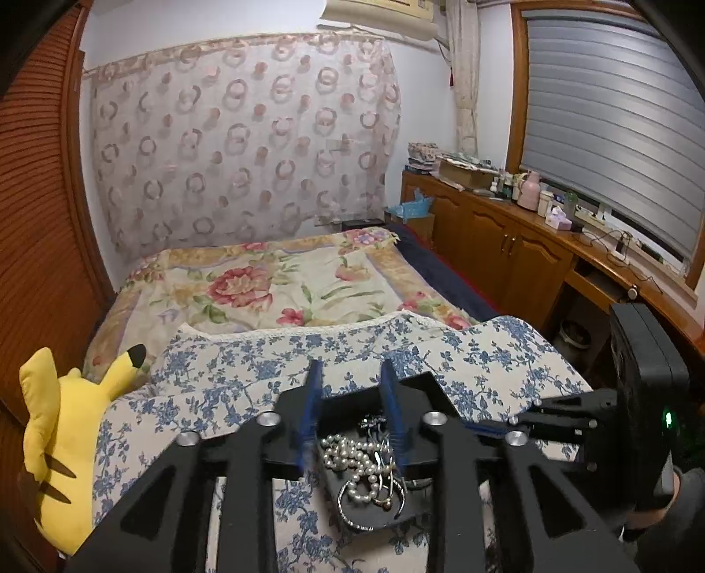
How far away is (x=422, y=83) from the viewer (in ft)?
5.381

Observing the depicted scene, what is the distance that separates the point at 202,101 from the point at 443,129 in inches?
75.06

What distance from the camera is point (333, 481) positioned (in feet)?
0.687

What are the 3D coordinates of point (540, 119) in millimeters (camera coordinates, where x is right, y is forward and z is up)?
(1275, 1184, 1221)

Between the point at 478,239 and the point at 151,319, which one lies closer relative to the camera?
the point at 151,319

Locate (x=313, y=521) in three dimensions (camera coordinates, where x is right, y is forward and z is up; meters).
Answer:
(-0.034, 0.179, -0.196)

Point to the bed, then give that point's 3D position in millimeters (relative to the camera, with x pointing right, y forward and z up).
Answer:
(265,282), at (-335, 1005, 66)

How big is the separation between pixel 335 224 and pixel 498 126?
1516 mm

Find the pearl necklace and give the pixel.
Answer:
(353,459)

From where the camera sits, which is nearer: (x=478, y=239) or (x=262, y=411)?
(x=262, y=411)

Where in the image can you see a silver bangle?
[370, 507]

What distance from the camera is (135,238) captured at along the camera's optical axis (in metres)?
1.489

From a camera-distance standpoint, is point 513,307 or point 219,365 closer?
point 219,365

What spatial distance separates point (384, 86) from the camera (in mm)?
1566

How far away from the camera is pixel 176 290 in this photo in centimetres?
89.9

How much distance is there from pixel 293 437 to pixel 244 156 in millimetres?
1935

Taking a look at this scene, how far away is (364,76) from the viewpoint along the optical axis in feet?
4.856

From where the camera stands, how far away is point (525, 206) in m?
1.333

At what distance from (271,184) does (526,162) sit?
5.991 ft

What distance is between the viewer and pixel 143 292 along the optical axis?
2.765ft
